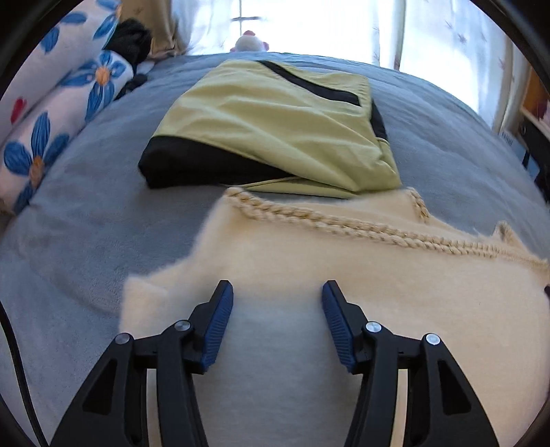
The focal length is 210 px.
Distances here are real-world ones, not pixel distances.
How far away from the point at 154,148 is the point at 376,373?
0.233 metres

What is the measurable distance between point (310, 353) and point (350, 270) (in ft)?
0.180

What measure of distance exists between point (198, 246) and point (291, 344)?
80 millimetres

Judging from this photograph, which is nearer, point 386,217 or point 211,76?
point 386,217

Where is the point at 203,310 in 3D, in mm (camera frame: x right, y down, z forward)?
(-31, 34, 84)

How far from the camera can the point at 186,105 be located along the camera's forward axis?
20.0cm

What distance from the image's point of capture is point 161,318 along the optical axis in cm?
10.0

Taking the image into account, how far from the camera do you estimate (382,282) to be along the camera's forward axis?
117 mm

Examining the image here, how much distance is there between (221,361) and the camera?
91mm

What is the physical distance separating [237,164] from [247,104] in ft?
0.312

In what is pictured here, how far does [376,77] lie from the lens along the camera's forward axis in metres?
0.462

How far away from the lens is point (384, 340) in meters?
0.063

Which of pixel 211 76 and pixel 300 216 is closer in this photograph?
pixel 300 216

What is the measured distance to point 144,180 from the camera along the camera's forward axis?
0.651ft

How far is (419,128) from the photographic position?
0.278 metres

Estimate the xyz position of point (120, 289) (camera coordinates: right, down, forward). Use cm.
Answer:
(-11.9, 4.3, 12.9)

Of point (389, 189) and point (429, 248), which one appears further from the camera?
point (389, 189)

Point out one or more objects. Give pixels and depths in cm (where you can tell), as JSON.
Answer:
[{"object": "fluffy cream knit sweater", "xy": [344, 275], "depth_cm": 12.0}, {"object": "grey bed cover", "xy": [85, 222]}, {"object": "plush toy", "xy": [249, 40]}]
